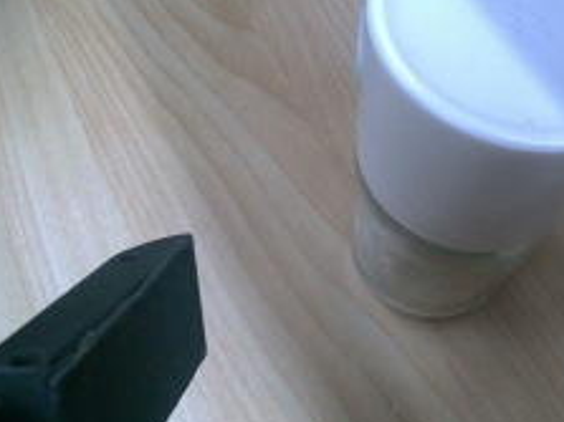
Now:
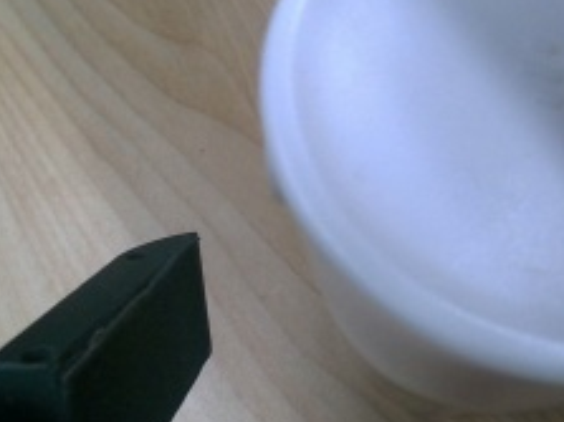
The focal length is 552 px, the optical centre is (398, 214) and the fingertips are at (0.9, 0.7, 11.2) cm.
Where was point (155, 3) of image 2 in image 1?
out of view
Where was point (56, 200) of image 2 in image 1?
[125, 135]
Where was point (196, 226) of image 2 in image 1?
[238, 166]
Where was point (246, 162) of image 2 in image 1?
[282, 122]
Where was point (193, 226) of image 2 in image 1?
[236, 166]
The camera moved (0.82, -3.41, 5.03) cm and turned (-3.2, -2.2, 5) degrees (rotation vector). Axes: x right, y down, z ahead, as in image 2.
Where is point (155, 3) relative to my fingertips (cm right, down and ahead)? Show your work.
Match in image 1: out of view, so can't triangulate
Depth ≈ 23.3 cm
Right of the camera = (x − centre x) × depth ÷ focal length = (155 − 398) × 23.3 ÷ 552 = -10.3 cm
Down from the camera = (y − centre y) × depth ÷ focal length = (3 − 214) × 23.3 ÷ 552 = -8.9 cm
From the fingertips = (right, down, depth) − fingertips = (-10.3, -8.9, 23.3) − (0.9, 0.7, 11.2) = (-11.2, -9.6, 12.1) cm
Between the fingers? no
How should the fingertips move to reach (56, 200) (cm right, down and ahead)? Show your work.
Match in image 1: (125, 135)
Lens distortion: small
With the camera's turn undone = (125, 135) rotated by (3.2, 2.2, -5) degrees = (142, 128)
Parallax in x = 142 − 56 = 86 px
Pixels from centre = 142 − 398 = -256 px
Depth = (focal length × move right − pixels from centre × move ahead) ÷ parallax = (552 × 0.82 − (-256) × 5.03) ÷ 86 = (452.64 − (-1287.68)) ÷ 86 = 1740.32 ÷ 86 = 20.2 cm
Right of the camera = (x − centre x) × depth ÷ focal length = (56 − 398) × 20.2 ÷ 552 = -12.5 cm
Down from the camera = (y − centre y) × depth ÷ focal length = (200 − 214) × 20.2 ÷ 552 = -0.5 cm
From the fingertips = (right, down, depth) − fingertips = (-12.5, -0.5, 20.2) − (0.9, 0.7, 11.2) = (-13.4, -1.2, 9.0) cm
Between the fingers? no
